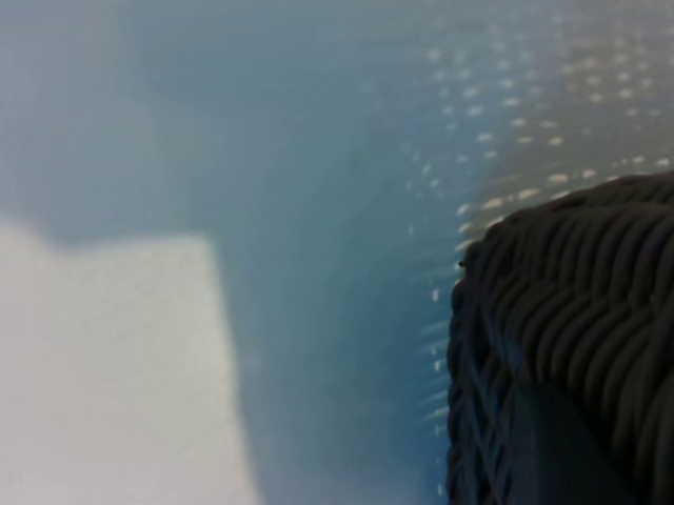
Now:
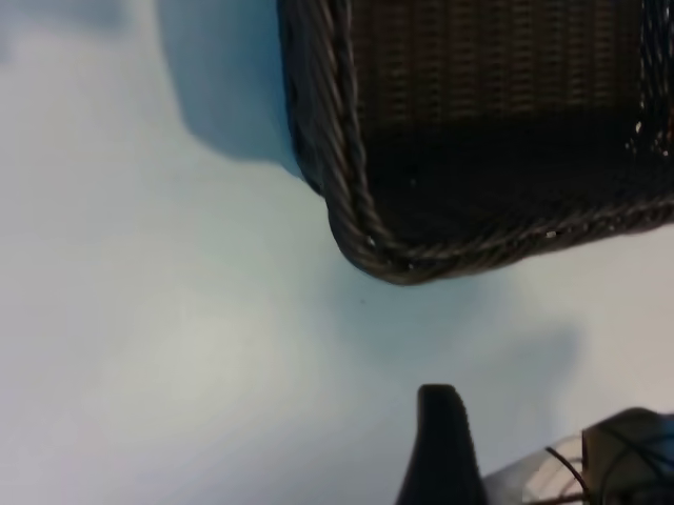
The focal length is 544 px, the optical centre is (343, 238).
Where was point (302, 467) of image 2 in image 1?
out of view
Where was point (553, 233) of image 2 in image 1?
out of view
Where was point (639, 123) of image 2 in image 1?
out of view
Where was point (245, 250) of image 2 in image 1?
out of view
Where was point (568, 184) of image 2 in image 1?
out of view
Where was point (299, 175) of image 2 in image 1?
out of view
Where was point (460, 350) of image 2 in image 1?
out of view
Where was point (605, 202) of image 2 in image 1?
out of view
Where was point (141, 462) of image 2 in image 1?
out of view
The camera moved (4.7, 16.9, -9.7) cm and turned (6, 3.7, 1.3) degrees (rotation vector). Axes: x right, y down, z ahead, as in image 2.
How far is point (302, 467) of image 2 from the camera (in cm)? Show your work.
Same point in image 1: out of view, so can't triangulate
Estimated depth ≈ 30.1 cm
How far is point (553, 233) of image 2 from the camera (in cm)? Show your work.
Same point in image 1: out of view, so can't triangulate
Estimated depth ≈ 23.5 cm
